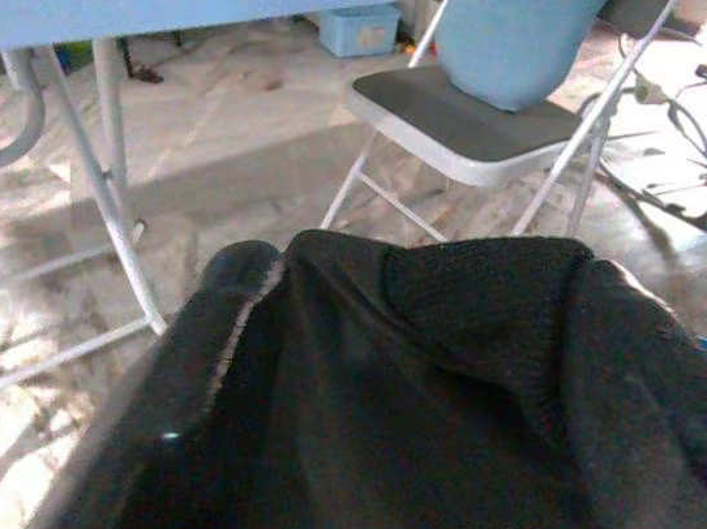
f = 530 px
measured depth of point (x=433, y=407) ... 8.8 cm
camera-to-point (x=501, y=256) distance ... 8.7 cm
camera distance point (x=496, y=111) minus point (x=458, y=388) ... 84.0 cm
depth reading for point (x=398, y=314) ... 9.2 cm
